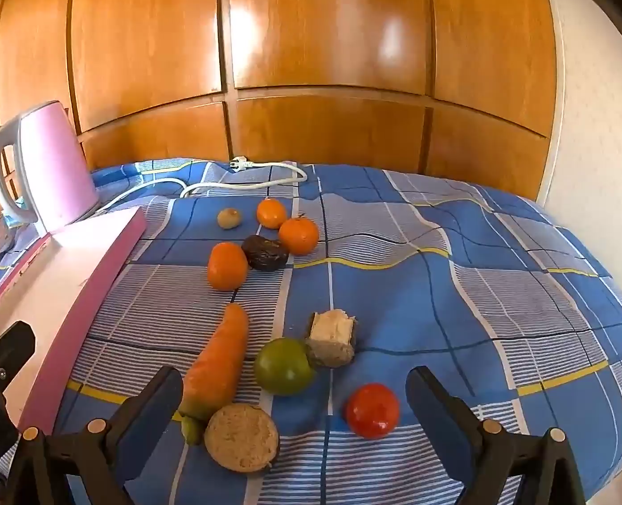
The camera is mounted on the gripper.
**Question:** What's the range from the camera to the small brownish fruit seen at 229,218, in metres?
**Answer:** 0.308 m

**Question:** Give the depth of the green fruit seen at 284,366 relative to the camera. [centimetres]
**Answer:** 13.3 cm

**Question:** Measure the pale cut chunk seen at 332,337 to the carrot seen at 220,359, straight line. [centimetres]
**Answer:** 6.4 cm

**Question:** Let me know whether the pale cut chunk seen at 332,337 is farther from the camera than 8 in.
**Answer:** No

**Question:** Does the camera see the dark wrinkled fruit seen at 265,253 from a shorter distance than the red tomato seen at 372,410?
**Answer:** No

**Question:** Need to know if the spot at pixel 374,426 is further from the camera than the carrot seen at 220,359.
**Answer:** No

